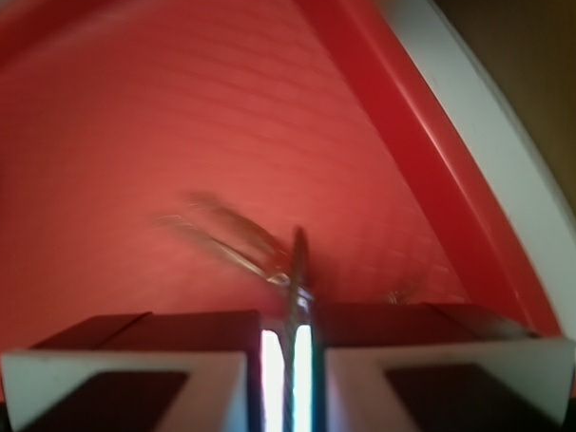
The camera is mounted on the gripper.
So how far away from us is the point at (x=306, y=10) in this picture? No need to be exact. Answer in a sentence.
The picture puts the point at (x=306, y=10) at a depth of 12 cm.
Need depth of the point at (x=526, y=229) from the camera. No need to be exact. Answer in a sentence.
The point at (x=526, y=229) appears at a camera distance of 12 cm.
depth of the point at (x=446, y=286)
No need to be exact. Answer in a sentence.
The z-distance from the camera to the point at (x=446, y=286) is 11 cm.
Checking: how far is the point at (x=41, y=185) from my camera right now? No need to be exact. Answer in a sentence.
Seen from the camera, the point at (x=41, y=185) lies at a depth of 11 cm.
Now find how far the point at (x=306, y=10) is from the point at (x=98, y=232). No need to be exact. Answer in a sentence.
The Euclidean distance from the point at (x=98, y=232) to the point at (x=306, y=10) measures 12 cm.
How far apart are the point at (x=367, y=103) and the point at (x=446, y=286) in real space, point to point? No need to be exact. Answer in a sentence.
Taking depth into account, the point at (x=367, y=103) and the point at (x=446, y=286) are 7 cm apart.
